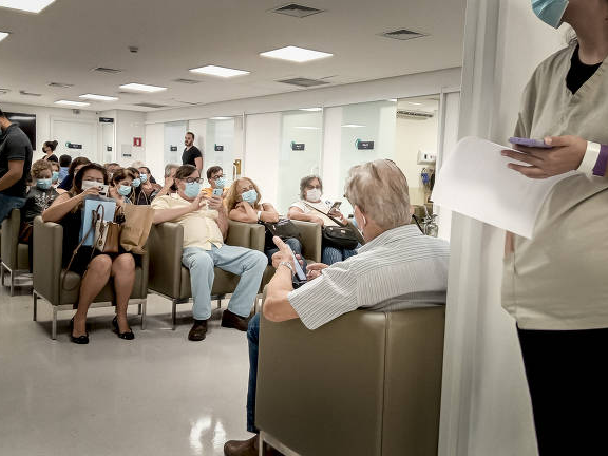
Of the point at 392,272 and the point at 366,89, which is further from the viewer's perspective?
the point at 366,89

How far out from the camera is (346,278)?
1848mm

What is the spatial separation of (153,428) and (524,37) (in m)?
2.32

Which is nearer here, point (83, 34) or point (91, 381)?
point (91, 381)

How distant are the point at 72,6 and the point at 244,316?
389 cm

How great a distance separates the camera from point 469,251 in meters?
1.76

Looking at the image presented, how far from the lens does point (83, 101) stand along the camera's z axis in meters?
15.8

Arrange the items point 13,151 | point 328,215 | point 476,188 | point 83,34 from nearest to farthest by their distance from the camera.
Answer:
1. point 476,188
2. point 13,151
3. point 328,215
4. point 83,34

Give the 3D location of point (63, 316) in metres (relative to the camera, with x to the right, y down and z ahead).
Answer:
(-1.98, 0.73, 4.91)

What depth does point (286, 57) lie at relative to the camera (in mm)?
8314

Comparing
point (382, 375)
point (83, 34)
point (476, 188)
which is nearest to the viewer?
point (476, 188)

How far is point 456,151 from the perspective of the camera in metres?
1.26

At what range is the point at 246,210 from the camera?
5253 mm

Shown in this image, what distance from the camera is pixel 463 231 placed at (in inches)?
69.9

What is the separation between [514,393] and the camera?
1.77 metres

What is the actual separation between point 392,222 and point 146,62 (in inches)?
321

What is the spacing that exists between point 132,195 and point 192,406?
3528 millimetres

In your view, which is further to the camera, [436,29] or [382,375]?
[436,29]

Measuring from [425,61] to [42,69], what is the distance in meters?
6.83

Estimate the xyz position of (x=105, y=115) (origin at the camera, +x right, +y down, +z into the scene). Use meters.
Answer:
(-6.13, -3.46, 18.36)

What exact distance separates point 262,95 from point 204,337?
8.85 metres

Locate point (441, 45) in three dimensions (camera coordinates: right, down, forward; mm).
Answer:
(1685, -2226, 7261)

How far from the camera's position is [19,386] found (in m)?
3.26
